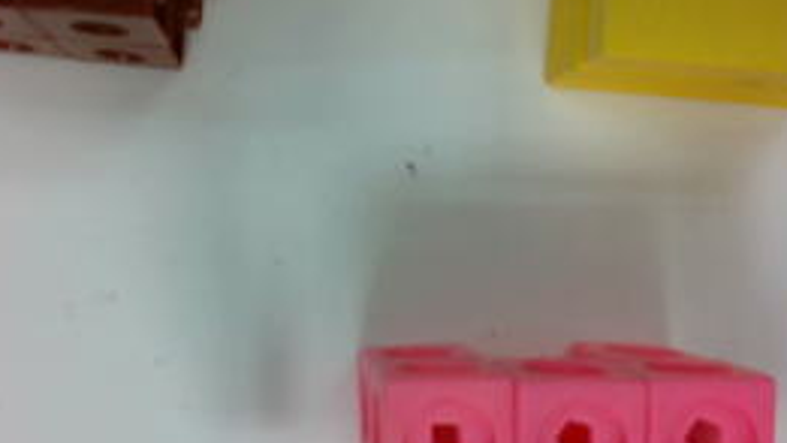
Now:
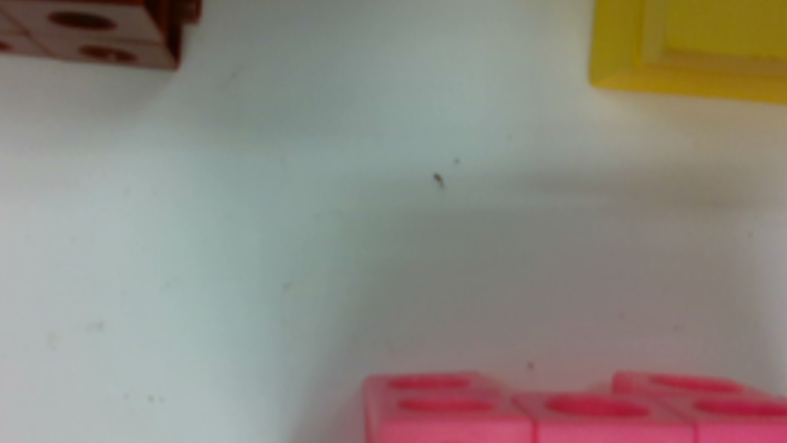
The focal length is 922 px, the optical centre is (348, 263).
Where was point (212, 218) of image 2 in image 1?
[211, 201]
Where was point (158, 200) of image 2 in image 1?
[163, 185]
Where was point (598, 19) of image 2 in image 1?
[553, 26]
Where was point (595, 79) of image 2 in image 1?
[550, 79]
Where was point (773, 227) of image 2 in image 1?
[709, 211]
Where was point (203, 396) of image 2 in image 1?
[203, 359]
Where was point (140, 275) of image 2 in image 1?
[147, 252]
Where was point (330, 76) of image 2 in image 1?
[316, 76]
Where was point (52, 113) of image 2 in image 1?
[70, 107]
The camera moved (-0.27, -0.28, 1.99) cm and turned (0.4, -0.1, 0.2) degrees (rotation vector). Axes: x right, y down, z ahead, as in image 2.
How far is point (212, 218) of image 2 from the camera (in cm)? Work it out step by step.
In image 1: (211, 201)
Lens distortion: small
Corrected for the turn = (211, 201) rotated by (-0.4, 0.1, -0.2) degrees = (213, 208)
Parallax in y = 208 - 218 = -10 px
Pixels from centre = 208 - 263 = -55 px
Depth = (focal length · move down - pixels from centre · move ahead) / parallax = (922 · (-0.28) - (-55) · 1.99) / (-10) = (-258.16 - (-109.45)) / (-10) = -148.71 / (-10) = 14.9 cm
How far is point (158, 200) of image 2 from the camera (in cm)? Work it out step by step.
In image 1: (163, 185)
Lens distortion: small
Corrected for the turn = (163, 185) rotated by (-0.4, 0.1, -0.2) degrees = (165, 192)
Parallax in y = 192 - 200 = -8 px, too small to triangulate
Estimated depth ≈ 15.3 cm
